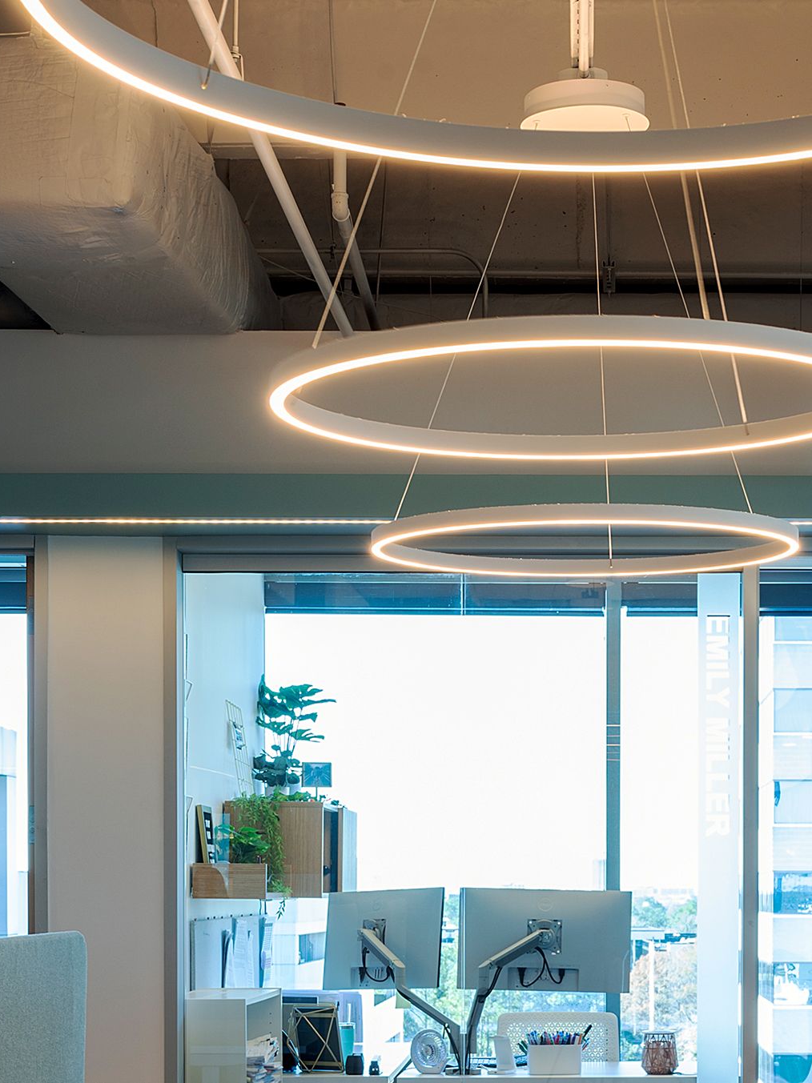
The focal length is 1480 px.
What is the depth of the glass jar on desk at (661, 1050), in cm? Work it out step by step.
Endpoints: (659, 1031), (659, 1075)
Real span ≈ 15.9 cm
Apparent span = 1075 − 1031 = 44 px
Depth = focal length × real span / apparent span = 1480 × 15.9 / 44 = 534.8 cm
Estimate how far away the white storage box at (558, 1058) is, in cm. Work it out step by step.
Endpoints: (528, 1060), (581, 1060)
Real span ≈ 19.6 cm
Apparent span = 581 − 528 = 53 px
Depth = focal length × real span / apparent span = 1480 × 19.6 / 53 = 547.3 cm
